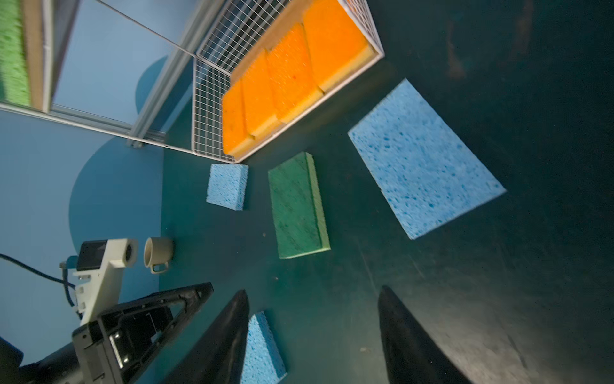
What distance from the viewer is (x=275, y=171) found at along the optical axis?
30.8 cm

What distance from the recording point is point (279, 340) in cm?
28.6

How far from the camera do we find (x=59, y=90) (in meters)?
0.555

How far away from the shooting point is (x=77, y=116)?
0.622 metres

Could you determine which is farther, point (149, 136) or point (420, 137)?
point (149, 136)

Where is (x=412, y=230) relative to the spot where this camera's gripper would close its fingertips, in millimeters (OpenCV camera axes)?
(92, -11, 94)

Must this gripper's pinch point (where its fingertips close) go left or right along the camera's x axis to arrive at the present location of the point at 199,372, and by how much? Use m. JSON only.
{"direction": "left", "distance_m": 0.030}

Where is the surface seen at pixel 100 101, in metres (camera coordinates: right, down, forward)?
(-0.590, -0.213, 0.612)

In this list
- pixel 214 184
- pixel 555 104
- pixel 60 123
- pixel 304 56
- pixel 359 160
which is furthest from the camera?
pixel 60 123

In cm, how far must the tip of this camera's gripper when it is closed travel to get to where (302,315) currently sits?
20.1

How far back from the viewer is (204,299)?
23.8 centimetres

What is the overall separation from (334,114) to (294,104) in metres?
0.055

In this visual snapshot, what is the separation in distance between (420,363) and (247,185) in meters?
0.354

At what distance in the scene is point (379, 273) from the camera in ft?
0.702

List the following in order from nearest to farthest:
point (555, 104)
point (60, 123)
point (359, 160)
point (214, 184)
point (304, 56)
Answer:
point (555, 104)
point (359, 160)
point (304, 56)
point (214, 184)
point (60, 123)

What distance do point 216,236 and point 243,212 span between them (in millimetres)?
100

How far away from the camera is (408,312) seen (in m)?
0.078

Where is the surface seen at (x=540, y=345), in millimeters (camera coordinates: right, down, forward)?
(153, 100, 141)

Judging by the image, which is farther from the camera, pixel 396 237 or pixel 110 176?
pixel 110 176

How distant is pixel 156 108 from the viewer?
2.011 feet

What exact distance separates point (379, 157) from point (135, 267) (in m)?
0.765

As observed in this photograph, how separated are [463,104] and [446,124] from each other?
2.6cm

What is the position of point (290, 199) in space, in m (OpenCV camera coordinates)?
(-0.022, 0.021, 0.282)

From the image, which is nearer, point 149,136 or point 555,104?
point 555,104

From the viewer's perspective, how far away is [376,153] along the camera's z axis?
220mm

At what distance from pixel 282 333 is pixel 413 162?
25.6cm

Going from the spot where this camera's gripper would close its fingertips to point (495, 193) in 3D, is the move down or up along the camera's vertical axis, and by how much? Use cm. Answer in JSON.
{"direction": "up", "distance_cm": 4.3}
